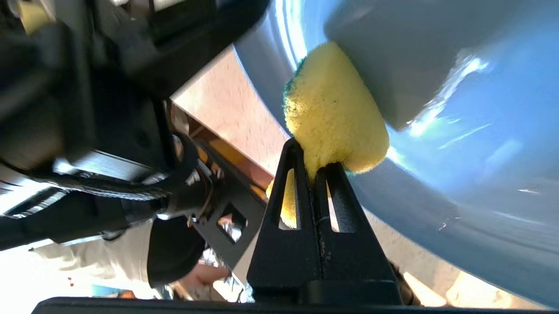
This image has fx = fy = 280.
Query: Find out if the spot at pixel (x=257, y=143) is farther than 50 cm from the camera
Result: no
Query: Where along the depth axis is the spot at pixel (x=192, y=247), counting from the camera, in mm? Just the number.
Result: 1038
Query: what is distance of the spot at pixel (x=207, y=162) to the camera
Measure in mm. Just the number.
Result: 507
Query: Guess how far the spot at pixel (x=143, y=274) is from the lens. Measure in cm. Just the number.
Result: 92.7
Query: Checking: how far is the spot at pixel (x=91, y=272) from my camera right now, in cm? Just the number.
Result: 94.4
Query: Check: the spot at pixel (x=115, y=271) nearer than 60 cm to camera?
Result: no
